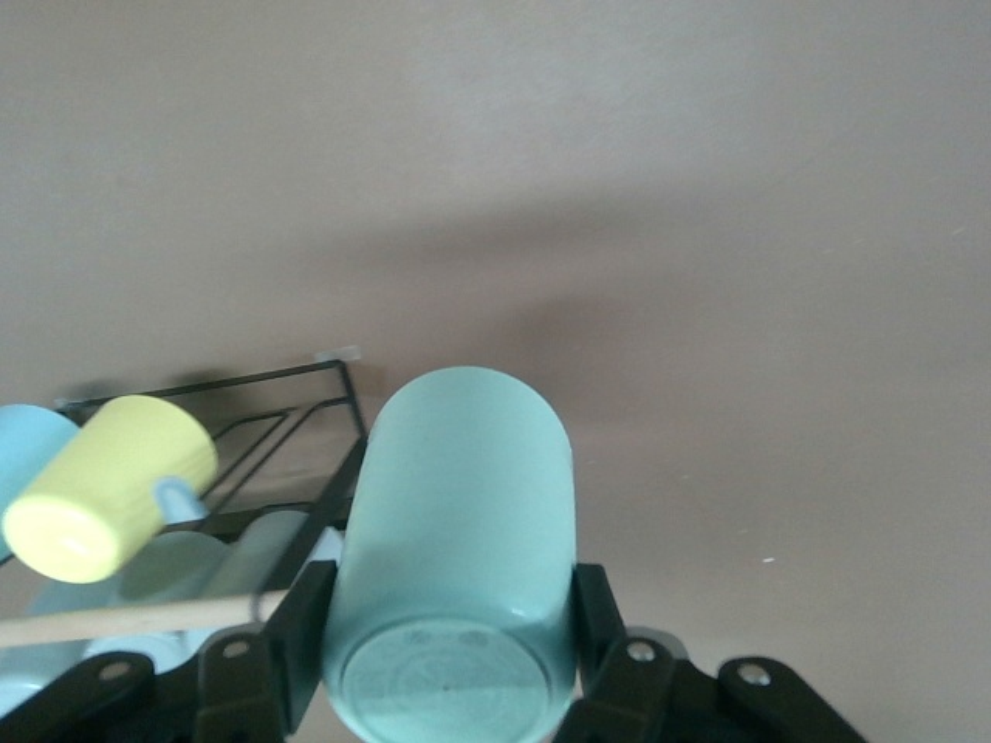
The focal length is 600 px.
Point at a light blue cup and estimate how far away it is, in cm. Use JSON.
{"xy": [449, 649], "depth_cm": 12.0}
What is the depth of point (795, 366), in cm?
40.4
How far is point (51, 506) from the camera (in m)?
0.283
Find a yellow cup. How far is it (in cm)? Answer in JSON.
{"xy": [87, 511], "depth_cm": 28.6}
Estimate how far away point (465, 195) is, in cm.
37.7
